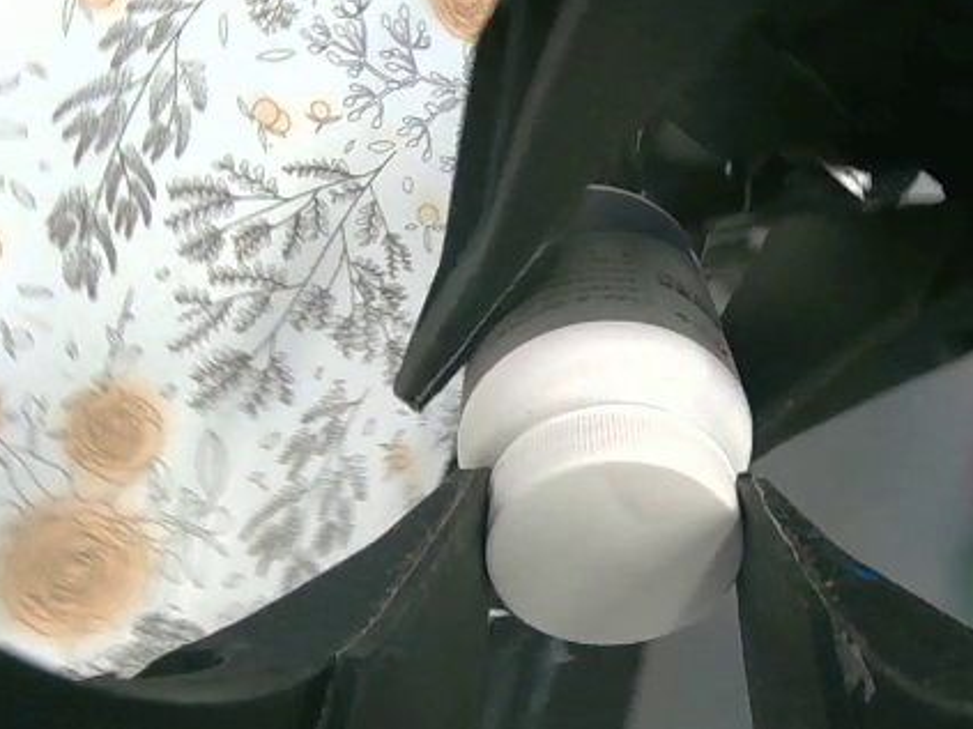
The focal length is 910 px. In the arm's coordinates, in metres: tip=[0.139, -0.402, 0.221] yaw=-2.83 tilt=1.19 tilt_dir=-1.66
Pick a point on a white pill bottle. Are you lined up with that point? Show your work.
White pill bottle: pixel (608, 421)
Spot straight below the gripper: (195, 500)
Offset right in the image ≈ -0.016 m (as if seen from straight overhead; perspective puts the point's pixel right of the landing spot)
Offset up in the image ≈ 0.009 m
Image right, in the arm's axes = (cos(yaw), sin(yaw)) = (cos(-2.83), sin(-2.83)) = (-0.952, -0.307)
Image up, in the arm's axes = (-sin(yaw), cos(yaw)) = (0.307, -0.952)
Move = offset right × image right + offset up × image up = -0.016 × (-0.952, -0.307) + 0.009 × (0.307, -0.952) = (0.018, -0.004) m
Target = tip + move = (0.139, -0.402) + (0.018, -0.004) = (0.157, -0.406) m
Length of the move = √(0.018² + (-0.004)²) = 0.018 m
Lined up (within 0.02 m)? 0.018 < 0.02, so yes
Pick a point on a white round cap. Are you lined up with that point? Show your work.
White round cap: pixel (613, 497)
Spot straight below the gripper: (195, 500)
Offset right in the image ≈ -0.015 m (as if seen from straight overhead; perspective puts the point's pixel right of the landing spot)
Offset up in the image ≈ -0.001 m
Image right, in the arm's axes = (cos(yaw), sin(yaw)) = (cos(-2.83), sin(-2.83)) = (-0.952, -0.307)
Image up, in the arm's axes = (-sin(yaw), cos(yaw)) = (0.307, -0.952)
Move = offset right × image right + offset up × image up = -0.015 × (-0.952, -0.307) + (-0.001) × (0.307, -0.952) = (0.014, 0.006) m
Target = tip + move = (0.139, -0.402) + (0.014, 0.006) = (0.153, -0.396) m
Length of the move = √(0.014² + 0.006²) = 0.015 m
Lined up (within 0.02 m)? 0.015 < 0.02, so yes
